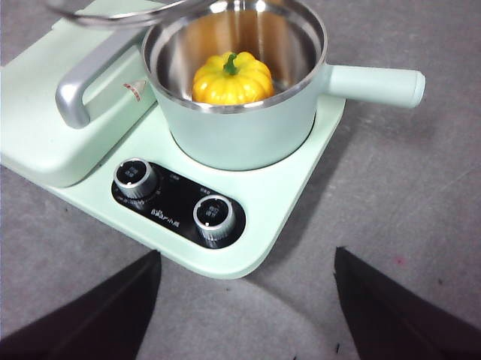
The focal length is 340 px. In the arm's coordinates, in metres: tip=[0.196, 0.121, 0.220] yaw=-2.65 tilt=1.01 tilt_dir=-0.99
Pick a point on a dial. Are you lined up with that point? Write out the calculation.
Dial: pixel (136, 179)
Spot straight below the gripper: (276, 356)
Gap right in the image ~ -0.113 m
Gap up in the image ~ 0.126 m
Image right, in the arm's axes = (cos(yaw), sin(yaw)) = (cos(-2.65), sin(-2.65)) = (-0.882, -0.472)
Image up, in the arm's axes = (-sin(yaw), cos(yaw)) = (0.472, -0.882)
Move = gap right * image right + gap up * image up = -0.113 * (-0.882, -0.472) + 0.126 * (0.472, -0.882) = (0.159, -0.058) m
Target = tip + move = (0.196, 0.121) + (0.159, -0.058) = (0.355, 0.063) m
Distance to move = sqrt(0.159**2 + (-0.058)**2) = 0.169 m
Lined up (within 0.02 m)? 0.169 >= 0.02, so no
